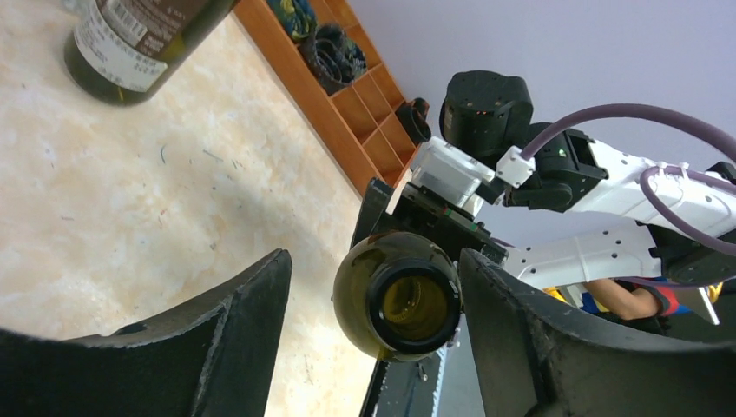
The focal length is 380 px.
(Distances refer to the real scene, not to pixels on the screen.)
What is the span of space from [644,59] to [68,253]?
0.823 m

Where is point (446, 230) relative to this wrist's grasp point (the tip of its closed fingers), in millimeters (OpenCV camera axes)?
(57, -2, 148)

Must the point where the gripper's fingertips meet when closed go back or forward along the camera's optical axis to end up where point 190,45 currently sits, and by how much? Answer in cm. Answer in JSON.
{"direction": "forward", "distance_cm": 14.7}

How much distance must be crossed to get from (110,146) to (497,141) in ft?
1.107

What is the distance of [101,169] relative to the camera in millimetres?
314

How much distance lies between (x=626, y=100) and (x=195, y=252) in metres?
0.741

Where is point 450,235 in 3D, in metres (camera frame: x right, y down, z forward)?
(0.060, 0.022, 0.299)

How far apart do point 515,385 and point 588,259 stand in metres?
0.476

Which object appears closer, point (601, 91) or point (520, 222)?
point (601, 91)

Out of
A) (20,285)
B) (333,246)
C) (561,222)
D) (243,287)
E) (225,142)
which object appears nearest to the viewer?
(243,287)

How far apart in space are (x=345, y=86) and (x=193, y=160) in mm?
258

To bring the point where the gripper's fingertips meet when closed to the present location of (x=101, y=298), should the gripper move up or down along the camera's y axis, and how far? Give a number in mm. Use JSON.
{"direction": "down", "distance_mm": 50}

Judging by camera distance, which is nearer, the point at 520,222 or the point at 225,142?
the point at 225,142

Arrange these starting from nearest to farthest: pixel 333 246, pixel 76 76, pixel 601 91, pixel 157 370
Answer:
pixel 157 370 < pixel 76 76 < pixel 333 246 < pixel 601 91

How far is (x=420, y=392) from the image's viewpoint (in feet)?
1.790

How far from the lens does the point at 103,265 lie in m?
0.293

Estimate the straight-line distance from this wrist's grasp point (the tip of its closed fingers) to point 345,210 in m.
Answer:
0.419

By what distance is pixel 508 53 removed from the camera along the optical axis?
0.681m

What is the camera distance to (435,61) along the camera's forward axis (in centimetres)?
72.3

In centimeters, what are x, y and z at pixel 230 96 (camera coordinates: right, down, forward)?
(-17.6, -13.7, 45.7)

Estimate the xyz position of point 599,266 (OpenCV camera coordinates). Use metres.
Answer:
(0.295, 0.076, 0.488)

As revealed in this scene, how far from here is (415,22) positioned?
0.694 metres

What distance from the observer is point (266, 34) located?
515 mm

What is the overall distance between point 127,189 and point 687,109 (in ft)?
2.786

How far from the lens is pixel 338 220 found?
54.3 cm

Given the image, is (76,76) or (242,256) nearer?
(76,76)

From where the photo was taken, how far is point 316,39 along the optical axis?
0.543 m
